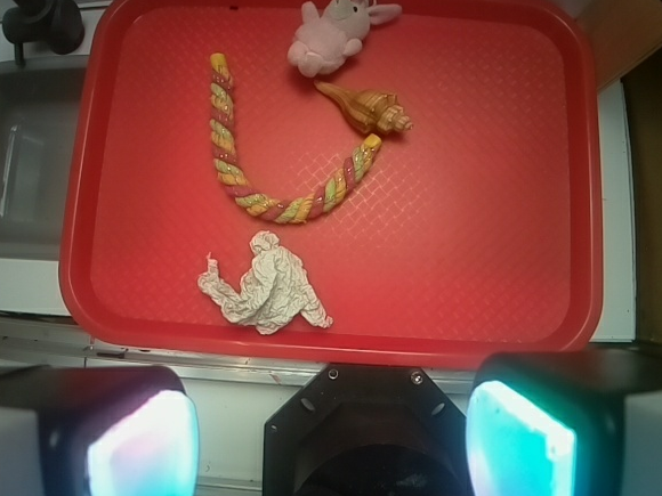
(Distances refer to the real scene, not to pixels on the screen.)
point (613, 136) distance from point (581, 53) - 8.1 cm.
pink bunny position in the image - (331, 33)
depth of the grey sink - 32.6 cm.
